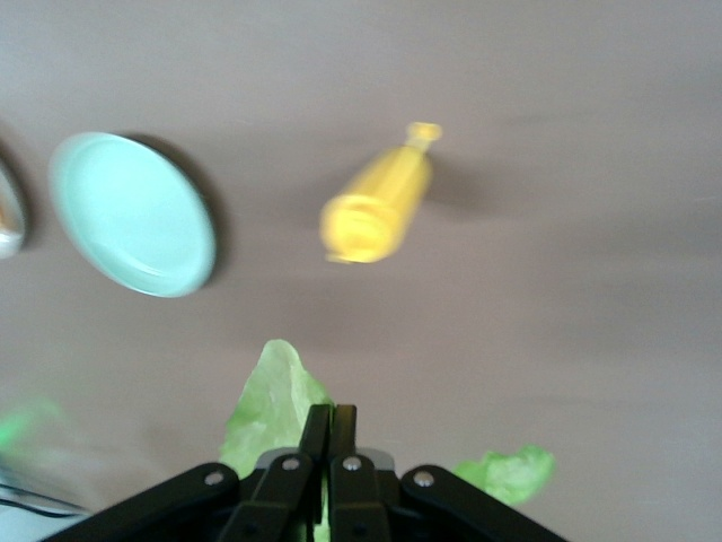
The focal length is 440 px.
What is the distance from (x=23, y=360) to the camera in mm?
766

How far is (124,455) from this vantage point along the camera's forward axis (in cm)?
83.6

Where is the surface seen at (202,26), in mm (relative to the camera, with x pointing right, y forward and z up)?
(-147, 394, 224)

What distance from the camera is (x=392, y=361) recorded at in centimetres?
53.0

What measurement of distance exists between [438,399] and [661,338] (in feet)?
0.816

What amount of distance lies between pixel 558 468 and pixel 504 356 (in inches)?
7.33

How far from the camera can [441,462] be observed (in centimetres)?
59.7

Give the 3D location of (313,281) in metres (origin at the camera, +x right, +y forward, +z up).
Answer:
(-0.058, 0.502, -0.010)

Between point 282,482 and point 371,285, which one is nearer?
point 282,482

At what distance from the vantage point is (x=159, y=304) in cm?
59.5

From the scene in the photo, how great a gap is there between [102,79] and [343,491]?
0.502m

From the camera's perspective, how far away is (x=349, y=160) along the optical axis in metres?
0.419

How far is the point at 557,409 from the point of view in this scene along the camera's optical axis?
496mm

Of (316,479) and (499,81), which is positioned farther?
(499,81)

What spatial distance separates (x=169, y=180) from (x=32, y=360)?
1.733ft

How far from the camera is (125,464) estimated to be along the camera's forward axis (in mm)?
853

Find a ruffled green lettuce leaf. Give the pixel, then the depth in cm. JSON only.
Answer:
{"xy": [271, 400], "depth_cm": 15.3}

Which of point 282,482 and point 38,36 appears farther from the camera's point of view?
point 38,36
